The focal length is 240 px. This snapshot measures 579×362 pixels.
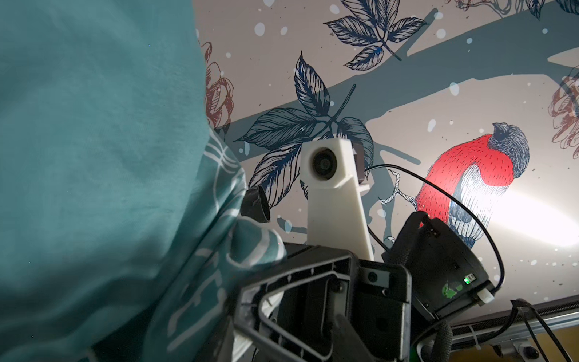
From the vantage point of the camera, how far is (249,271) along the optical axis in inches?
4.38

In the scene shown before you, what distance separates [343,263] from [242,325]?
7.4 centimetres

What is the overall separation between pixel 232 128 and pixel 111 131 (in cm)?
50.4

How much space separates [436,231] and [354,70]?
411mm

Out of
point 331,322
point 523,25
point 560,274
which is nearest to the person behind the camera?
point 331,322

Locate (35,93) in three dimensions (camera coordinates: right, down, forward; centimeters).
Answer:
(-6.4, -2.0, 5.9)

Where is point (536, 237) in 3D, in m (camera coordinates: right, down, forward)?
(0.540, 0.118, 0.551)

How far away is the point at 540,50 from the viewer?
0.498m

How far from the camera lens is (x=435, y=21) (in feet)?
1.655

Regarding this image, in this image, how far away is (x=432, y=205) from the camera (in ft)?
1.825

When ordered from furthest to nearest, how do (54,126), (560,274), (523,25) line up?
1. (560,274)
2. (523,25)
3. (54,126)

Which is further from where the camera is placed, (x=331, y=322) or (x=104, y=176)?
(x=331, y=322)

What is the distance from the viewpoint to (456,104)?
522 mm

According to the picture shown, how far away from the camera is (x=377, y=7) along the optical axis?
50.9cm

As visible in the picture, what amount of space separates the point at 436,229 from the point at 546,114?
525 mm

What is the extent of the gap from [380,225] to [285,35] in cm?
44.5

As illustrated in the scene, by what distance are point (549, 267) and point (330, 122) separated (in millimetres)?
571

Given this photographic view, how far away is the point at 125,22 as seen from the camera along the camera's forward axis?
79mm

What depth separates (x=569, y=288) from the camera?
0.564 meters

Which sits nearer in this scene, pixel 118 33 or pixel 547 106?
pixel 118 33

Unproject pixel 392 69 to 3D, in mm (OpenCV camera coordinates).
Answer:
(213, -215, 521)

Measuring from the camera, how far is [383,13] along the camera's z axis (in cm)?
50.9
